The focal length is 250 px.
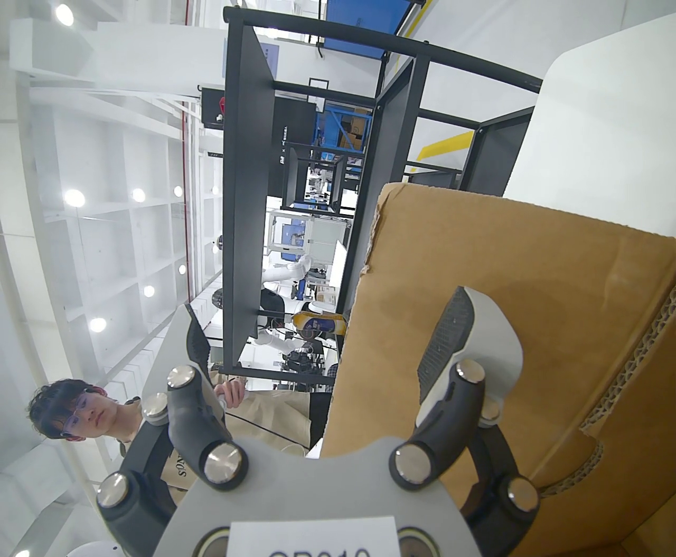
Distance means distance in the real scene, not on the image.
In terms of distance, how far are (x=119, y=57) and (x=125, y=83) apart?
28.5 cm

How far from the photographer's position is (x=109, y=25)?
2.472m

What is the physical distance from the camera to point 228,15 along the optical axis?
37.8 cm

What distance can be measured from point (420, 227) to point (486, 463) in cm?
9.0

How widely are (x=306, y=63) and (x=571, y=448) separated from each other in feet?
11.590

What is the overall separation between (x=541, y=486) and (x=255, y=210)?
0.723 m

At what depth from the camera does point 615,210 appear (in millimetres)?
237

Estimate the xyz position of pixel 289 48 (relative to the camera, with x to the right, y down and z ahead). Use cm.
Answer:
(-51.9, -246.6, 262.6)

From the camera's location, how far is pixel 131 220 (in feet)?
12.920

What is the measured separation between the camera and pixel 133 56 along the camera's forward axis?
268.5 cm

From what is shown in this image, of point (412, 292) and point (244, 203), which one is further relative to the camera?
point (244, 203)

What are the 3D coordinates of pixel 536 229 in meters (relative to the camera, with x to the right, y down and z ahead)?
(0.083, -0.019, 0.103)

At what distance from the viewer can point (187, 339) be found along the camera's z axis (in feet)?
0.304

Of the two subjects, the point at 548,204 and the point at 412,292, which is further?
the point at 548,204

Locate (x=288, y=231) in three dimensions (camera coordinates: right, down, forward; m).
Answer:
(-0.762, -0.683, 4.047)

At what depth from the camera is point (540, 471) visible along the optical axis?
5.00 inches

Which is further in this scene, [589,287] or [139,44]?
[139,44]

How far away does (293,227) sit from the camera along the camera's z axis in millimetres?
4010

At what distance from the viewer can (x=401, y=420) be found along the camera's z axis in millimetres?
142

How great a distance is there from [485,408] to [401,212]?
0.085 meters

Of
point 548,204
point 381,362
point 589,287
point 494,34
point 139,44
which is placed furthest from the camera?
point 139,44

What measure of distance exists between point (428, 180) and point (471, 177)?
925mm

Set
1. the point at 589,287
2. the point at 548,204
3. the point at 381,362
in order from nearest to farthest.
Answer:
the point at 589,287
the point at 381,362
the point at 548,204
